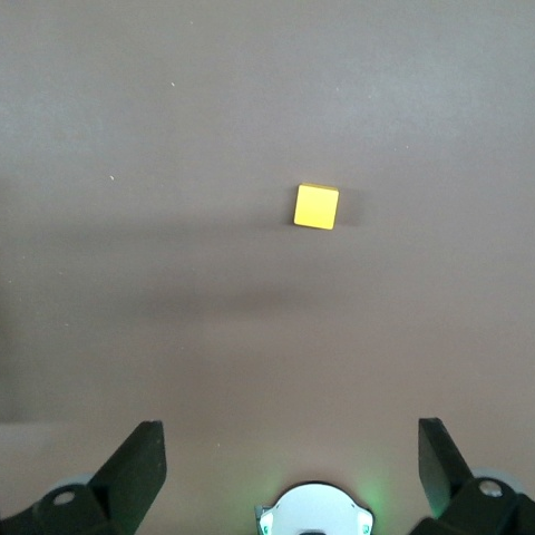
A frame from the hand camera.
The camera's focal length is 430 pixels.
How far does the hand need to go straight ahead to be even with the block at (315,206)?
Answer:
39.7 cm
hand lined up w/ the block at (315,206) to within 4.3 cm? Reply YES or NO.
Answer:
NO
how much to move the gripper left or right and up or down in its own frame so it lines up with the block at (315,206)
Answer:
0.9 cm right, then 9.4 cm up
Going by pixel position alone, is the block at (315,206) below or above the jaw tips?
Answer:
above
